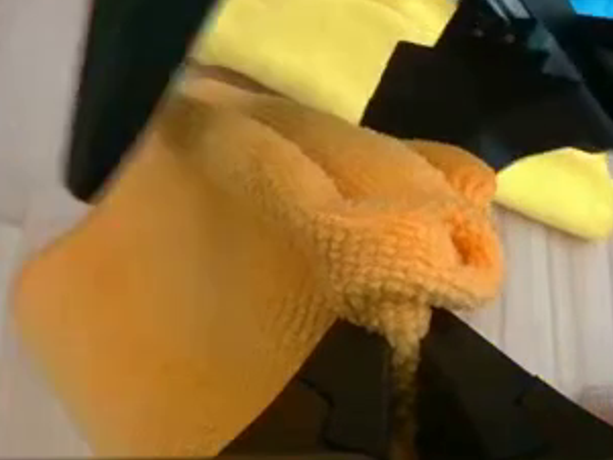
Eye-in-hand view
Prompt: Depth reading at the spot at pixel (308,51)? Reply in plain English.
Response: Roughly 33.1 cm.

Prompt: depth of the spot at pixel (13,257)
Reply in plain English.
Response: Somewhere near 27.0 cm.

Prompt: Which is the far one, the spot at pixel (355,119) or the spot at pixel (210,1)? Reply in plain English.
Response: The spot at pixel (355,119) sits farther back.

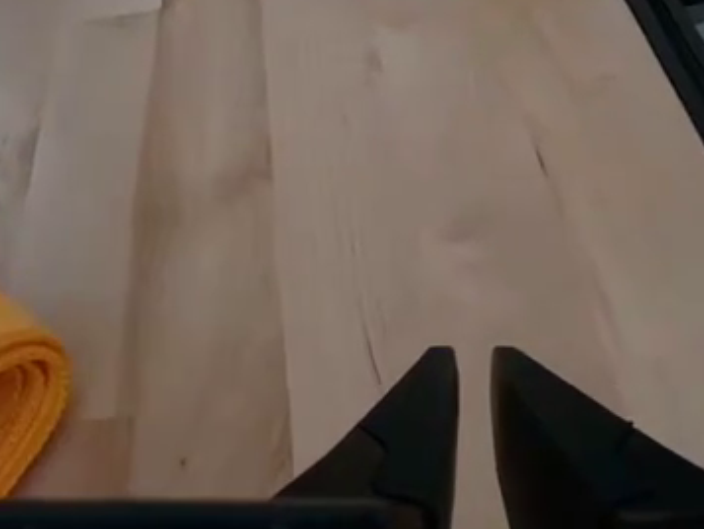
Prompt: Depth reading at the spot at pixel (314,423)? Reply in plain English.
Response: Roughly 18.2 cm.

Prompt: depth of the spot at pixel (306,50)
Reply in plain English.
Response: Somewhere near 26.7 cm.

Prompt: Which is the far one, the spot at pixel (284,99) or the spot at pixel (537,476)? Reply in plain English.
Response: The spot at pixel (284,99) sits farther back.

